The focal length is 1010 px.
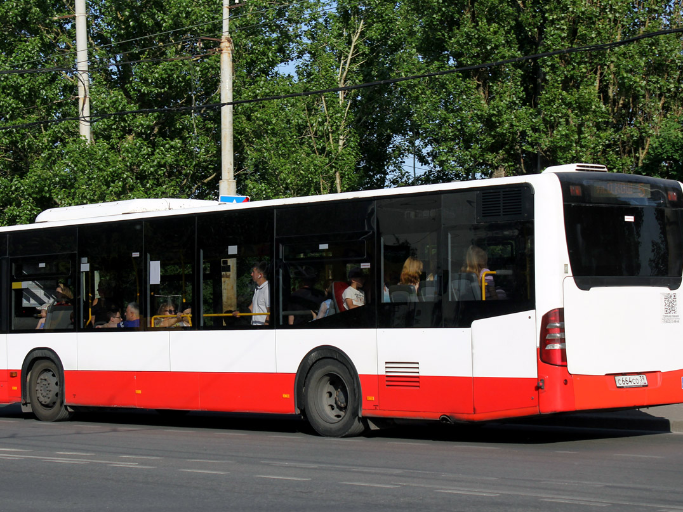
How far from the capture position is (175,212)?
1439 centimetres

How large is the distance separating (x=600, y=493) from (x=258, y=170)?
23.6 m

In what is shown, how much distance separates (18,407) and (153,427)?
236 inches

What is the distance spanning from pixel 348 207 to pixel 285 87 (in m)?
16.0

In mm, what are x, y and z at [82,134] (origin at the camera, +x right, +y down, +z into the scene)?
(-6341, -2981, 24636)

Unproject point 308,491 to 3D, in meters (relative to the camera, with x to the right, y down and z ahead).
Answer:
(-0.27, 1.91, 8.20)

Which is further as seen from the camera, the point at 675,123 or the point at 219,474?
the point at 675,123

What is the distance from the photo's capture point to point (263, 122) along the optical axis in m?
26.5

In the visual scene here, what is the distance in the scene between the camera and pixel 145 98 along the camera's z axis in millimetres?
30396

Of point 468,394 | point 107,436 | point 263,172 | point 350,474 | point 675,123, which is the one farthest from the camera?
point 263,172

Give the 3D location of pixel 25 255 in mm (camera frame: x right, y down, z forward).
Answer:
(-5106, -10, 16270)

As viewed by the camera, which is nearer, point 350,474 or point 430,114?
point 350,474

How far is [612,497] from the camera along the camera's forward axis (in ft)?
25.2

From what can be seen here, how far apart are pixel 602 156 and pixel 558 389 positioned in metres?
14.2

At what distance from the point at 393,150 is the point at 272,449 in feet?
77.5

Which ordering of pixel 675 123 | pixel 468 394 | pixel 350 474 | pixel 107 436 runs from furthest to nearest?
1. pixel 675 123
2. pixel 107 436
3. pixel 468 394
4. pixel 350 474

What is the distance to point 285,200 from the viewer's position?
42.8 feet

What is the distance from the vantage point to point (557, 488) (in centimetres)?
814

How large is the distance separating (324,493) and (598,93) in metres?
17.8

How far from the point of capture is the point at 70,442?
1261 centimetres

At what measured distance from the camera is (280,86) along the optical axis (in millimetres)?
27939

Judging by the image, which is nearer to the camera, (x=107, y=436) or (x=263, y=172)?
(x=107, y=436)

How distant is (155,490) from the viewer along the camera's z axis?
8461 mm
